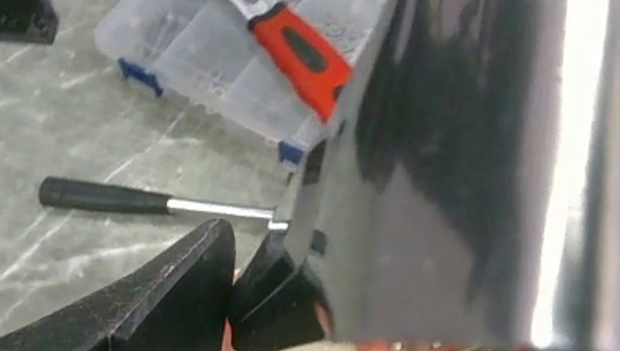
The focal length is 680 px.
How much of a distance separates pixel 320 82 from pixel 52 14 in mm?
160

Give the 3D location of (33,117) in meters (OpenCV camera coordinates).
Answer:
(-0.181, -0.039, 0.464)

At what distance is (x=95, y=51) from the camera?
1.599 feet

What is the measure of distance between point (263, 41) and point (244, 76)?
0.02 m

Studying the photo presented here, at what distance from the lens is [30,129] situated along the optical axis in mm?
460

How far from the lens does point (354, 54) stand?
16.99 inches

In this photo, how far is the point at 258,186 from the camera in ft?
1.43

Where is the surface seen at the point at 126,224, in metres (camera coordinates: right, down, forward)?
(-0.111, 0.029, 0.428)

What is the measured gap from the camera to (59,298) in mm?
408

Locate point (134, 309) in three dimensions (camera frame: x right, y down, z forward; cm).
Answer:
(-2.4, 1.8, 9.7)

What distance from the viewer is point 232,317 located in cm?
13.7

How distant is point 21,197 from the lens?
1.436ft

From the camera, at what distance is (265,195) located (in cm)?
43.4

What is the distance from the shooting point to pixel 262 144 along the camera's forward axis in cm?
45.1
